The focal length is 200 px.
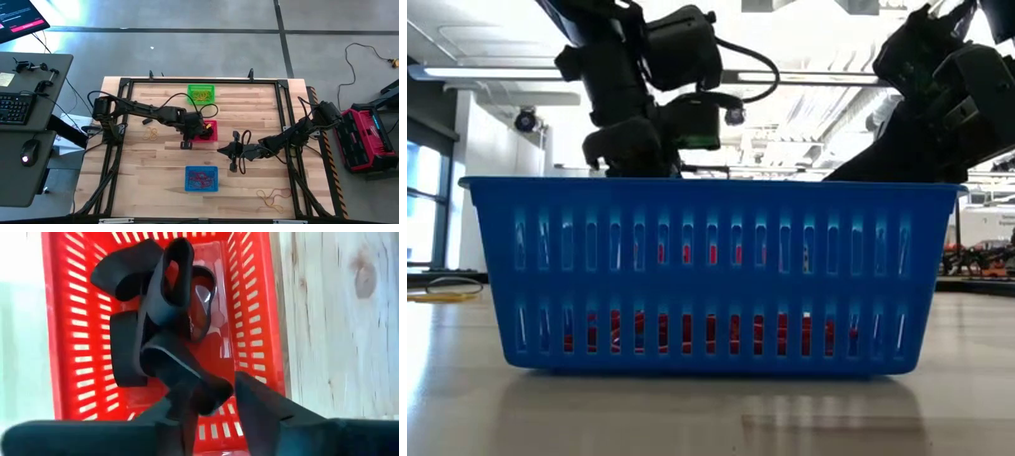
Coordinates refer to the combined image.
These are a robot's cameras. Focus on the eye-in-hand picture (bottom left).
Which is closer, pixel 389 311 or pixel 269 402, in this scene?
pixel 269 402

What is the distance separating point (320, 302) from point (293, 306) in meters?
0.02

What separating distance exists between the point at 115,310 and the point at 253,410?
12.2 cm

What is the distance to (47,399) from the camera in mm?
156

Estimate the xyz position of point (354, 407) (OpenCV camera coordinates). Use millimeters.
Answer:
(120, 49, 156)

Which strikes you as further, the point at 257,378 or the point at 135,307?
the point at 135,307

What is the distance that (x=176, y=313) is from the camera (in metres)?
0.11

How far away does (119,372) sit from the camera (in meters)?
0.13

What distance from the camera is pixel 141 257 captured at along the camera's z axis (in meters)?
0.13

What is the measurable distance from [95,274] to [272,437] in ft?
0.42

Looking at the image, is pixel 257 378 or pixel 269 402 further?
pixel 257 378

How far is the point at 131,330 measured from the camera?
127 mm

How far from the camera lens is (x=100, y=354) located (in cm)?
13.1

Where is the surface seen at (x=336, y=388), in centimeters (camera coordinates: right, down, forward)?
(10.6, 3.4, 15.7)

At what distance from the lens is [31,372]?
0.513 ft

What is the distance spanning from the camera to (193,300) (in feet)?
0.50

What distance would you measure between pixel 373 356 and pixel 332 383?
39 mm
